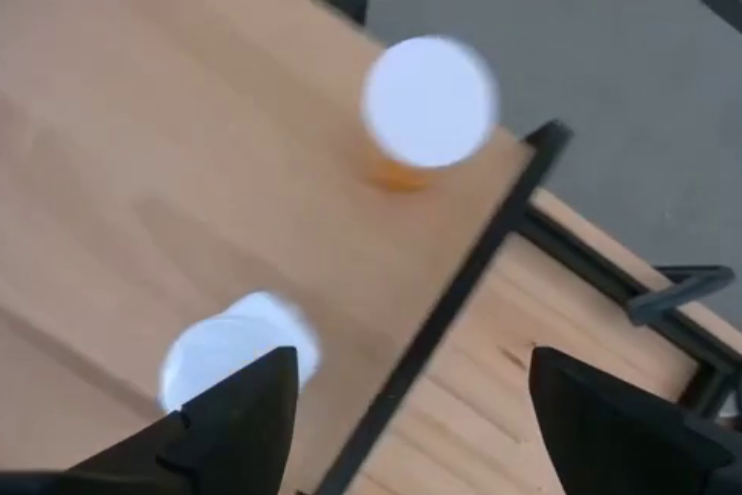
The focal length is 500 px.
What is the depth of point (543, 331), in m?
0.39
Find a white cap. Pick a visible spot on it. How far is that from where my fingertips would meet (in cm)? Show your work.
Where the fingertips would meet: at (421, 365), depth: about 10.9 cm
White cap: at (429, 89), depth: about 17.1 cm
Forward = object depth - fingertip depth = 17.1 - 10.9 = 6.2 cm
Right of the fingertips: about 0.9 cm
Down from the fingertips: about -8.3 cm
Distance = sqrt(forward^2 + right^2 + down^2) = sqrt(6.2^2 + 0.9^2 + (-8.3)^2) = 10.4 cm
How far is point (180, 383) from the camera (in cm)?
14.8
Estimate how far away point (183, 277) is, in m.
0.23
